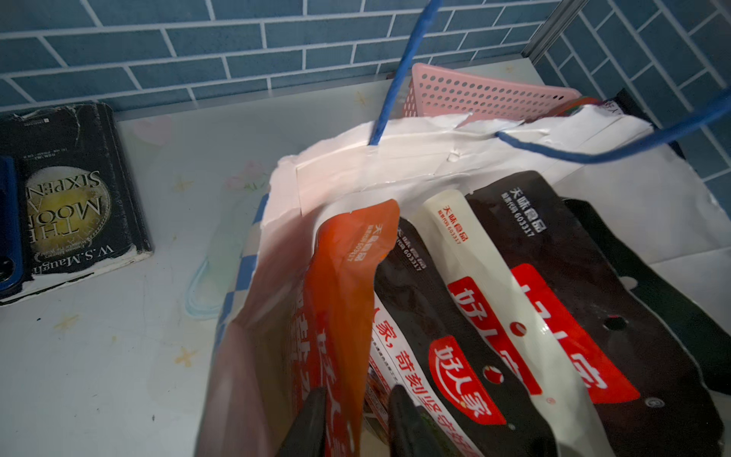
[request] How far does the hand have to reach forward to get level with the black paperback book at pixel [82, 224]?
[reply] Moving straight along its axis, the tool tip reaches the level of the black paperback book at pixel [82, 224] after 8.6 inches.
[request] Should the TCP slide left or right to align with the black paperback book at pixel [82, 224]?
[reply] To bring the tool in line with the black paperback book at pixel [82, 224], nudge it left.
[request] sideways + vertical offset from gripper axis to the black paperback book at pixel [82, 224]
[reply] The in-plane displacement from the gripper axis to the black paperback book at pixel [82, 224] amounts to 12.8 inches to the left and 1.1 inches down.
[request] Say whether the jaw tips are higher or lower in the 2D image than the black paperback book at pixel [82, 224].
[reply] The jaw tips are lower in the 2D image.
